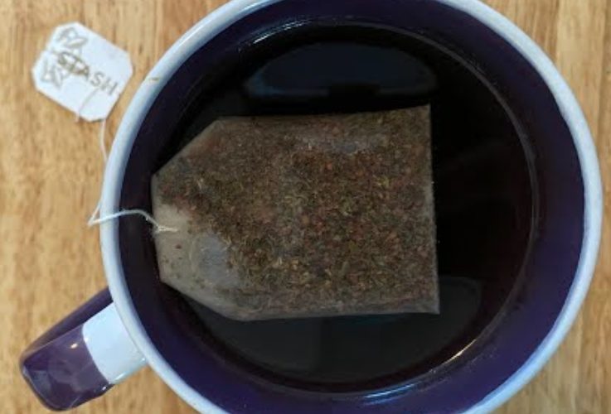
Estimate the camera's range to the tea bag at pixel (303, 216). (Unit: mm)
352 millimeters, roughly.
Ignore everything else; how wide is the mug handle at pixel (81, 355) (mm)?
19 millimeters or so.
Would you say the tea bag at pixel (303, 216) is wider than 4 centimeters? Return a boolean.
True
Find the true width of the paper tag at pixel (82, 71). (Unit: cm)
It's about 2.5 centimeters across.
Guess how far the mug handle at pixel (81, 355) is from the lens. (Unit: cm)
Maybe 32.0 centimeters.
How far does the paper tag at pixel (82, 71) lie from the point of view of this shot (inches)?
The depth is 14.8 inches.
